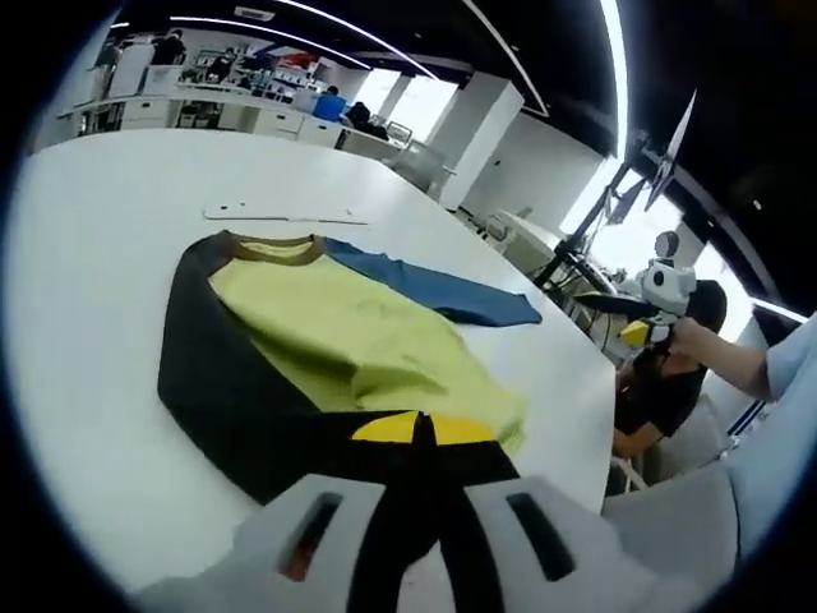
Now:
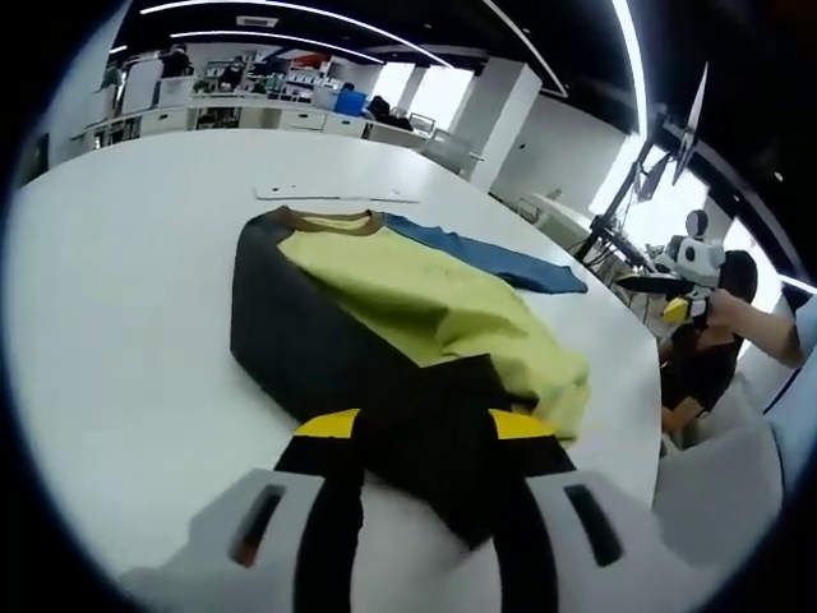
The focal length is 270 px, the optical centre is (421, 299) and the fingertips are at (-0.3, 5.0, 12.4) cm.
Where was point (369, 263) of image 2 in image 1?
[297, 300]
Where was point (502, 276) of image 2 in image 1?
[441, 311]
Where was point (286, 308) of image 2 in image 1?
[207, 351]
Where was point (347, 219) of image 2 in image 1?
[290, 244]
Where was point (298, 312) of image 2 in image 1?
[216, 356]
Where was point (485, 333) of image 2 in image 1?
[408, 380]
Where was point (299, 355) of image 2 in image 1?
[214, 402]
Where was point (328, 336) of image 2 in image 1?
[240, 383]
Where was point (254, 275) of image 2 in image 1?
[184, 309]
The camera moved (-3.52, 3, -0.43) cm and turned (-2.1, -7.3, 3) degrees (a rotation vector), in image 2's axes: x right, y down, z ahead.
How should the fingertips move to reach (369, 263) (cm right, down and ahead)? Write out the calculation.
Match in image 1: (297, 300)
Lens distortion: too large to triangulate
Depth by eye ≈ 24.5 cm
Right of the camera = (x - centre x) × depth / focal length = (369 - 421) × 24.5 / 270 = -4.7 cm
Down from the camera = (y - centre y) × depth / focal length = (263 - 299) × 24.5 / 270 = -3.3 cm
From the fingertips = (right, down, depth) - fingertips = (-4.7, -3.3, 24.5) - (-0.3, 5.0, 12.4) = (-4.4, -8.3, 12.1) cm
Would closing now pinch that exact spot? no
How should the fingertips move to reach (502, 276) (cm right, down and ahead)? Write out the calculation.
Match in image 1: (441, 311)
Lens distortion: too large to triangulate
Depth by eye ≈ 34.2 cm
Right of the camera ≈ 10.6 cm
Down from the camera ≈ -3.1 cm
From the fingertips = (right, down, depth) - fingertips = (10.6, -3.1, 34.2) - (-0.3, 5.0, 12.4) = (10.9, -8.1, 21.8) cm
Would closing now pinch that exact spot? no
